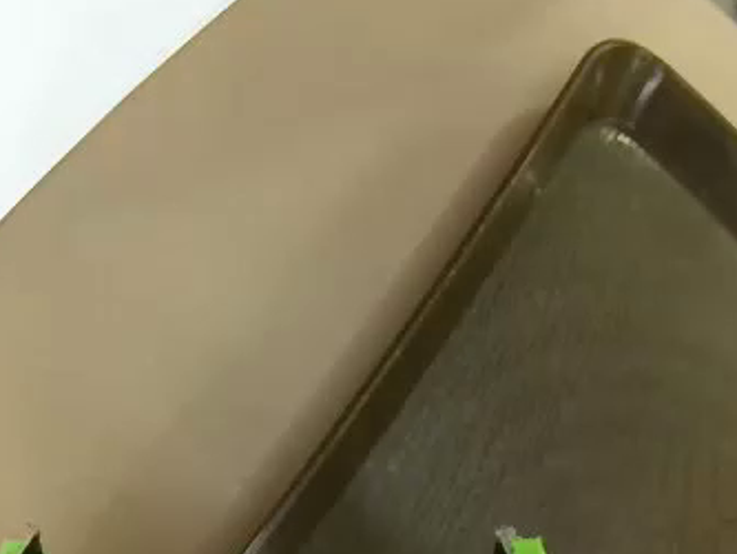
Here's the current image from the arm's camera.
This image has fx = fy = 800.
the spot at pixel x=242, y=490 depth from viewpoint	244 millimetres
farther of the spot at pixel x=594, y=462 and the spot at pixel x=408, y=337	the spot at pixel x=594, y=462
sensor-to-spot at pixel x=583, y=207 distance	294 millimetres
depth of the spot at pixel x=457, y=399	264 millimetres
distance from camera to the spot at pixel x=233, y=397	250 millimetres
